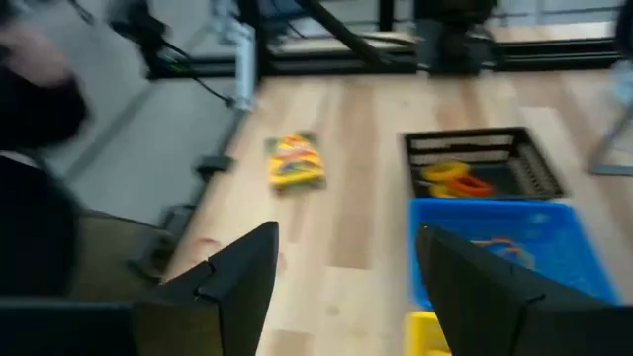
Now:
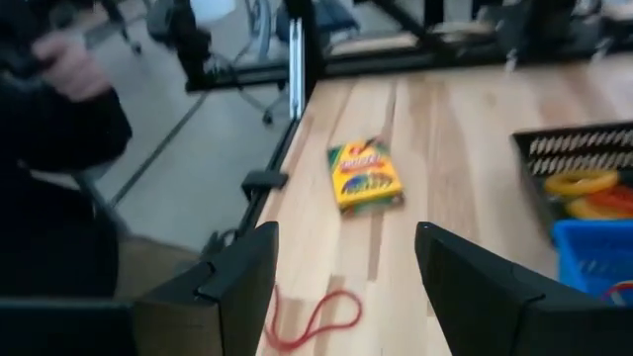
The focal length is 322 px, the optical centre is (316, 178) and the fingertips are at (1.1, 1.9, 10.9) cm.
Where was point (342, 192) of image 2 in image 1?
[278, 174]
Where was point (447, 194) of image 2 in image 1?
[357, 178]
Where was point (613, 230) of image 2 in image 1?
[455, 205]
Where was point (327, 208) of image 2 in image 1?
[265, 187]
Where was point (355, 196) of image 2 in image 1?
[288, 178]
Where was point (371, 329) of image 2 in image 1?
[291, 278]
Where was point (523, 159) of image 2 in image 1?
[408, 154]
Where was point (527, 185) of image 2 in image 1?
[408, 173]
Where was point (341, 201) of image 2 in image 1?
[277, 181]
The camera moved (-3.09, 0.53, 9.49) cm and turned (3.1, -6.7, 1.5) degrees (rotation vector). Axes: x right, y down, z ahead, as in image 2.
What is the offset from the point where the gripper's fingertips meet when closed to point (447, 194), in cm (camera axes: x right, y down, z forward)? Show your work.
In image 1: (357, 178)
Lens distortion: small
Corrected for the turn = (357, 178) rotated by (-3.1, 6.7, -1.5) degrees = (396, 194)
Parallax in x = 396 - 447 = -51 px
Pixels from centre = 396 - 316 = 80 px
Depth = (focal length * move right - pixels from centre * move ahead) / parallax = (322 * (-3.09) - 80 * 9.49) / (-51) = (-994.98 - 759.2) / (-51) = -1754.18 / (-51) = 34.4 cm
Right of the camera = (x - centre x) * depth / focal length = (447 - 316) * 34.4 / 322 = 14.0 cm
Down from the camera = (y - centre y) * depth / focal length = (194 - 178) * 34.4 / 322 = 1.7 cm
From the fingertips = (right, down, depth) - fingertips = (14.0, 1.7, 34.4) - (1.1, 1.9, 10.9) = (12.9, -0.2, 23.5) cm
Would the fingertips close on that exact spot? no
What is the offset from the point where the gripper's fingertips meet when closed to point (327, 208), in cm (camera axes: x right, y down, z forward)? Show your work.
In image 1: (265, 187)
Lens distortion: small
Corrected for the turn = (265, 187) rotated by (-3.1, 6.7, -1.5) degrees = (303, 205)
Parallax in x = 303 - 327 = -24 px
Pixels from centre = 303 - 316 = -13 px
Depth = (focal length * move right - pixels from centre * move ahead) / parallax = (322 * (-3.09) - (-13) * 9.49) / (-24) = (-994.98 - (-123.37)) / (-24) = -871.61 / (-24) = 36.3 cm
Right of the camera = (x - centre x) * depth / focal length = (327 - 316) * 36.3 / 322 = 1.2 cm
Down from the camera = (y - centre y) * depth / focal length = (208 - 178) * 36.3 / 322 = 3.4 cm
From the fingertips = (right, down, depth) - fingertips = (1.2, 3.4, 36.3) - (1.1, 1.9, 10.9) = (0.1, 1.5, 25.4) cm
Would the fingertips close on that exact spot? no
